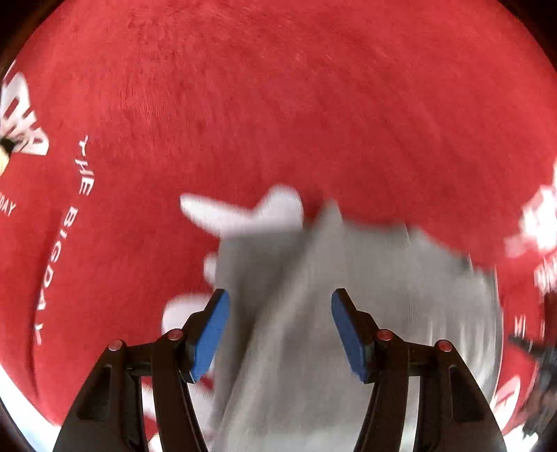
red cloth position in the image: (x=279, y=104)
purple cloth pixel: No purple cloth visible.
